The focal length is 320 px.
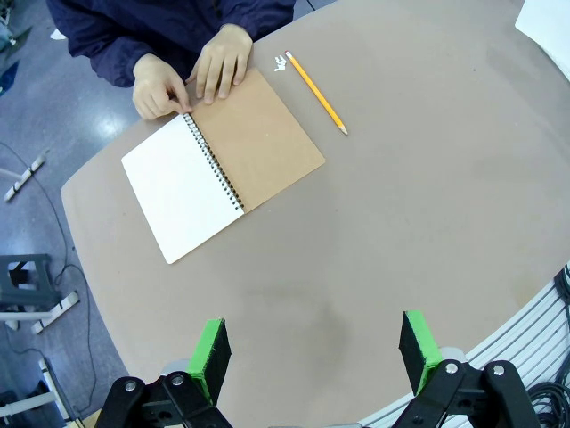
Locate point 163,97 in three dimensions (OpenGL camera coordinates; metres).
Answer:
(-0.187, 0.187, -0.453)

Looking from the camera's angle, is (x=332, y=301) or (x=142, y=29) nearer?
(x=332, y=301)

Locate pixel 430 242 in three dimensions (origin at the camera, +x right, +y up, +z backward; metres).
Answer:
(0.198, -0.033, -0.407)

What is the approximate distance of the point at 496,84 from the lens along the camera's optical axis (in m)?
0.420

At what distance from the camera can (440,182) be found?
0.417 m

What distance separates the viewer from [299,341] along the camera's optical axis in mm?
418

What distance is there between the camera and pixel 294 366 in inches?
16.29

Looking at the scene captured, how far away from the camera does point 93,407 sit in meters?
1.360

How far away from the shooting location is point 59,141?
5.325 ft

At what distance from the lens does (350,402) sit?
1.288 ft

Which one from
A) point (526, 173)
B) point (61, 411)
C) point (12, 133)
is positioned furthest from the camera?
point (12, 133)

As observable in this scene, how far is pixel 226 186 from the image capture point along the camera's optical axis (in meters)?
0.461

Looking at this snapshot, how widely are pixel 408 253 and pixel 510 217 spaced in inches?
6.77

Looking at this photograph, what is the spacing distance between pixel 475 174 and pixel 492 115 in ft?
0.359

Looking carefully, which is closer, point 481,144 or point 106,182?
point 481,144

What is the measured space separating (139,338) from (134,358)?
3.9 cm

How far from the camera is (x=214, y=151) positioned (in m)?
0.478

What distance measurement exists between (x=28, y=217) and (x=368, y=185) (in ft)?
6.877

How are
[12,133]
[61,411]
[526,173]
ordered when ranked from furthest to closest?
1. [12,133]
2. [61,411]
3. [526,173]

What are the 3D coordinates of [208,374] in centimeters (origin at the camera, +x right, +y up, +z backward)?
(-2.7, -5.7, -10.6)

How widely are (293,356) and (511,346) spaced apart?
0.431m

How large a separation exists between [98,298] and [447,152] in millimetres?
608
